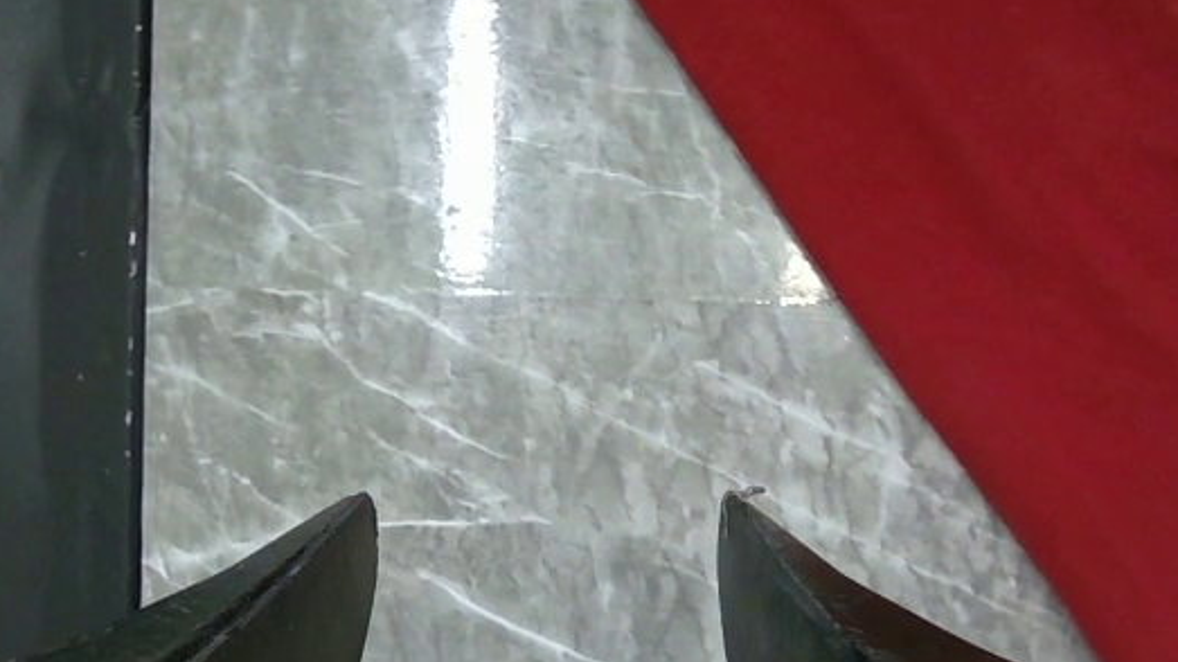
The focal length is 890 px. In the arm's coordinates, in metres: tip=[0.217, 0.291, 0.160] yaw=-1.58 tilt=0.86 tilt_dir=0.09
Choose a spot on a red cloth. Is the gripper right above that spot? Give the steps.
Red cloth: pixel (994, 86)
Where the gripper would land: (612, 454)
Error right in the picture ≈ 0.119 m
Error up in the picture ≈ 0.117 m
Picture right, in the arm's axes = (cos(yaw), sin(yaw)) = (cos(-1.58), sin(-1.58)) = (-0.009, -1.000)
Picture up, in the arm's axes = (-sin(yaw), cos(yaw)) = (1.000, -0.009)
Move = error right * picture right + error up * picture up = 0.119 * (-0.009, -1.000) + 0.117 * (1.000, -0.009) = (0.116, -0.120) m
Goal = tip + move = (0.217, 0.291) + (0.116, -0.120) = (0.333, 0.171) m
Distance to move = sqrt(0.116^2 + (-0.120)^2) = 0.167 m
Lined up (within 0.02 m)? 0.167 >= 0.02, so no
